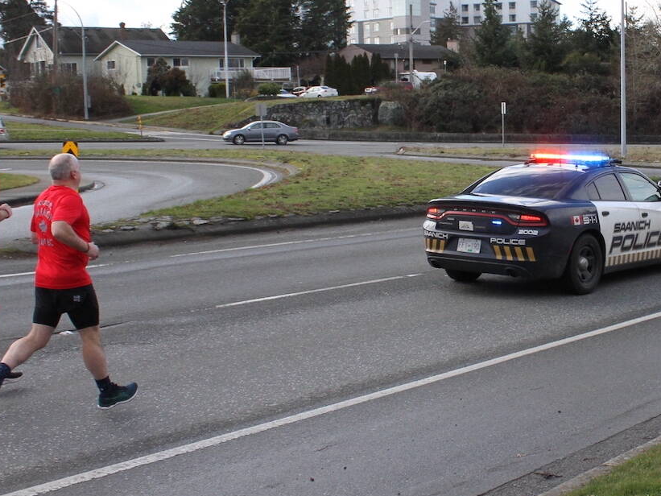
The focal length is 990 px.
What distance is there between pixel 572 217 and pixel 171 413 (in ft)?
19.3

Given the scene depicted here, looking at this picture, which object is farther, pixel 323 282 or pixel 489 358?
pixel 323 282

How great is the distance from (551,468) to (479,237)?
18.1 ft

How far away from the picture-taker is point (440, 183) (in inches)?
1006

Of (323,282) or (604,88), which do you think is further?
(604,88)

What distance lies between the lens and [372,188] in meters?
23.8

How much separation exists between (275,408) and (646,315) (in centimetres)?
493

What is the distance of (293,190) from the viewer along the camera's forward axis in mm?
23195

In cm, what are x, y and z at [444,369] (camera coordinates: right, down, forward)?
(90, 97, 788)

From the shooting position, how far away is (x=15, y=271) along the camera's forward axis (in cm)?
1329

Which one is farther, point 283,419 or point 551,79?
point 551,79

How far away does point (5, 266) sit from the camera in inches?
544

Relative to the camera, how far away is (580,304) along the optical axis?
10.7 meters

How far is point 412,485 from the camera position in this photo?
5375 mm

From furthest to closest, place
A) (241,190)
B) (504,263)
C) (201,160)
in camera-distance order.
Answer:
(201,160) > (241,190) > (504,263)

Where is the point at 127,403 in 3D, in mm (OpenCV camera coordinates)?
(-1405, 1079, 6831)

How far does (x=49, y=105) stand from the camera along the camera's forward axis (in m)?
77.5

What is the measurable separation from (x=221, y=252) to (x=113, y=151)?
95.9ft

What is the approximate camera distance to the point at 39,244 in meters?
6.53

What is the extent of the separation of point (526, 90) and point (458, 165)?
40.6m

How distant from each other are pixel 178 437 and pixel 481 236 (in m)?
5.67

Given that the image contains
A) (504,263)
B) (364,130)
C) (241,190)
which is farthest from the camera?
(364,130)

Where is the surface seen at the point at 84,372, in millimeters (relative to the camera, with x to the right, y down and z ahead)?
(-1914, 966, 7657)
